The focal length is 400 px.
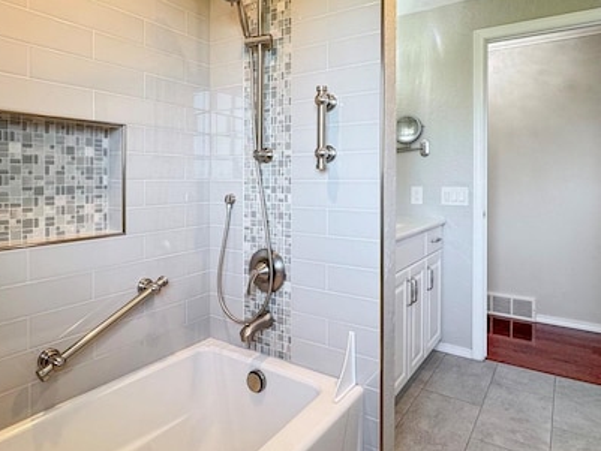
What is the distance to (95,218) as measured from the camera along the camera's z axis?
1.45 metres

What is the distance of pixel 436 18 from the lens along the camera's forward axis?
2.77 meters

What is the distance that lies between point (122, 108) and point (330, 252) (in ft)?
3.18

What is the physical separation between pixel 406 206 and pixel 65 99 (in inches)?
93.8

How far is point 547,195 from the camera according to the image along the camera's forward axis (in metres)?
3.54

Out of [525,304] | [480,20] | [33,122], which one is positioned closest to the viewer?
[33,122]

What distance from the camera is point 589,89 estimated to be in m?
3.32

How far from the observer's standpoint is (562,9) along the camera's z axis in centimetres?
242

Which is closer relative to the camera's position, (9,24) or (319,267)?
(9,24)

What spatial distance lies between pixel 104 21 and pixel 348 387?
1593mm

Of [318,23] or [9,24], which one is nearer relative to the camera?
[9,24]

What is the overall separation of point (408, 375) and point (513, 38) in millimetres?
2205

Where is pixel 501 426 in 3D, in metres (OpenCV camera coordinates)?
(0.98, 0.97, 2.20)

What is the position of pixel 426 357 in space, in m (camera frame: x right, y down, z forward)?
(0.79, 0.82, 2.75)

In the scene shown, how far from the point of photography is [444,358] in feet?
9.48

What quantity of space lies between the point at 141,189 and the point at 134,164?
0.11 m

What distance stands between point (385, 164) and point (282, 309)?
0.73 metres

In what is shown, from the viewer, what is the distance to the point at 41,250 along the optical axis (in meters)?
1.23

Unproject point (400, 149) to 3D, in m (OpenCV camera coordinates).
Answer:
(0.73, -0.59, 2.96)

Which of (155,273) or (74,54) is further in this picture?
(155,273)

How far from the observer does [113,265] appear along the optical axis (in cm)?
145

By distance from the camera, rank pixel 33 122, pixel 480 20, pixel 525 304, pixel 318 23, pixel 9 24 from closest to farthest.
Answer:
pixel 9 24 → pixel 33 122 → pixel 318 23 → pixel 480 20 → pixel 525 304

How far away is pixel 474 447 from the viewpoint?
2.03 m
